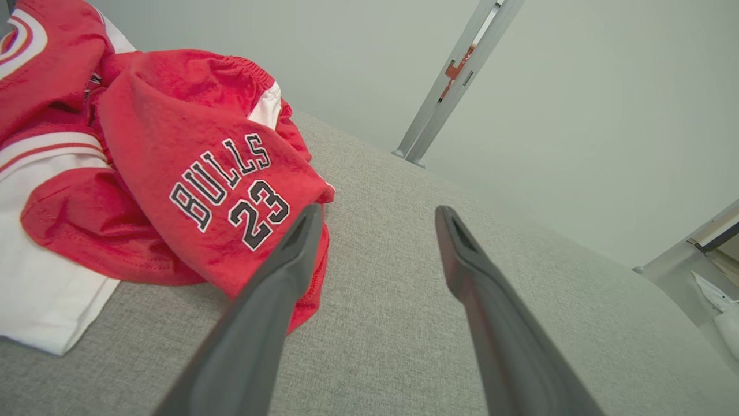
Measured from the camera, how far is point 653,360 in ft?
1.067

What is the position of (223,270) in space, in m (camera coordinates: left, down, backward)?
(0.080, 0.040, -0.154)

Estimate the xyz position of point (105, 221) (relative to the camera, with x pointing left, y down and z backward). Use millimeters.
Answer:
(154, 13, -159)

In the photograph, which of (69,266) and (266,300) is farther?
(69,266)

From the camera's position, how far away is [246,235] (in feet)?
0.542

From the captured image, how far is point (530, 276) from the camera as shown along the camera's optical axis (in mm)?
338

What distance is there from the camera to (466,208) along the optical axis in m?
0.409

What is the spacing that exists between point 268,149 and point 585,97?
81.1cm

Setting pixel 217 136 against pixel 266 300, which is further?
pixel 217 136

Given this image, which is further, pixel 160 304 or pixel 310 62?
pixel 310 62

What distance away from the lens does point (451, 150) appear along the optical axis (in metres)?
0.784

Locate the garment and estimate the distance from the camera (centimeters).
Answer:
(190, 173), 14.5 centimeters

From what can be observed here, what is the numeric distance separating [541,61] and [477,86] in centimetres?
14.9

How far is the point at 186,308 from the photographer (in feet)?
0.550

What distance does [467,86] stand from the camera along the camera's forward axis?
685mm

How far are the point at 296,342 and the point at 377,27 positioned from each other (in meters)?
0.653

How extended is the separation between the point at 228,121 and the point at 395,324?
181 mm

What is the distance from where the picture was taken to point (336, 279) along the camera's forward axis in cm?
22.3
